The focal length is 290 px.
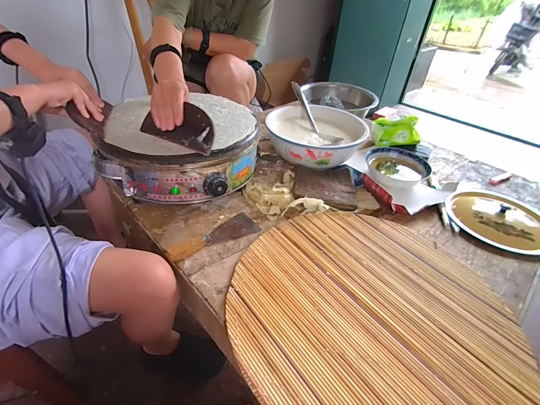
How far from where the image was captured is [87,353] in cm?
85.8

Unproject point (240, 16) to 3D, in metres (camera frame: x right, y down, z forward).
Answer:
(-0.101, -0.629, 0.976)

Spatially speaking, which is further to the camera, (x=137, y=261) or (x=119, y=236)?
(x=119, y=236)

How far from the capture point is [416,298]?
495mm

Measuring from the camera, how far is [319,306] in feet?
1.56

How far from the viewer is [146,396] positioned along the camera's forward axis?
0.78 metres

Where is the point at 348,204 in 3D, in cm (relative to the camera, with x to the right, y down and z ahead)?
(18.5, 0.5, 68.1)

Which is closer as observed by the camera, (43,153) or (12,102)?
(12,102)

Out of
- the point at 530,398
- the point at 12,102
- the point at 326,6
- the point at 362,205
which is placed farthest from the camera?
the point at 326,6

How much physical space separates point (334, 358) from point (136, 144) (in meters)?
0.55

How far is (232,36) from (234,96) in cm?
20.5

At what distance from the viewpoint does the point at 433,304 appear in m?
0.49

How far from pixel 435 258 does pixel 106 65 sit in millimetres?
1603

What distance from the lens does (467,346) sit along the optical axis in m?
0.43

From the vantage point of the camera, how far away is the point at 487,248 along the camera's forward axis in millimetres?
620

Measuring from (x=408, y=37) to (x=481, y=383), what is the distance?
2.51 m

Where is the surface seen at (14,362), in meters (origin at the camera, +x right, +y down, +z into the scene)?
(-0.544, 0.340, 0.601)

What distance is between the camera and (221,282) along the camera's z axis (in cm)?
51.3

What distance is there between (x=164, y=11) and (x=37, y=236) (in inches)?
24.90

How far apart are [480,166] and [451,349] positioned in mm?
679

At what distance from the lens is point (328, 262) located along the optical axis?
21.55 inches

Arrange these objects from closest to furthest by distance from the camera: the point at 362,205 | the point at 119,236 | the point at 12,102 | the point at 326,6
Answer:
the point at 12,102, the point at 362,205, the point at 119,236, the point at 326,6
